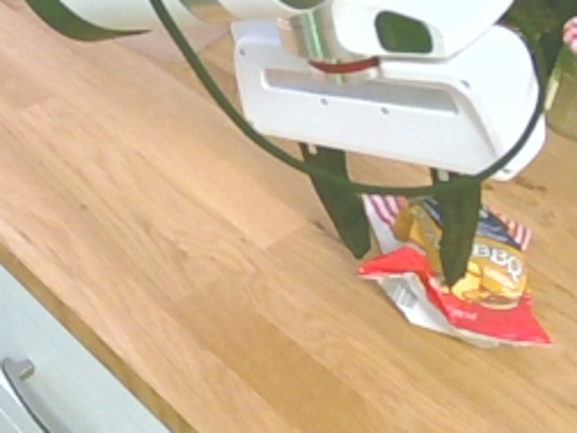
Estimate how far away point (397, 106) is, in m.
0.505
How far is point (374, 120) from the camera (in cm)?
52.4
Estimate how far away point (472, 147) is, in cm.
48.0
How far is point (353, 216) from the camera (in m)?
0.611
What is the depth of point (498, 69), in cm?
45.3
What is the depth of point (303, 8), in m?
0.398
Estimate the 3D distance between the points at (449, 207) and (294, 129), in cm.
11.0
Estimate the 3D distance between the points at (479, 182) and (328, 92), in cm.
10.1
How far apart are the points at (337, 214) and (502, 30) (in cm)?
18.4
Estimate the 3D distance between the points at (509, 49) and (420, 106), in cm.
5.6
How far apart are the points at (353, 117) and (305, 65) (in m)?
0.043
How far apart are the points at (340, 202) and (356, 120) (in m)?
0.082
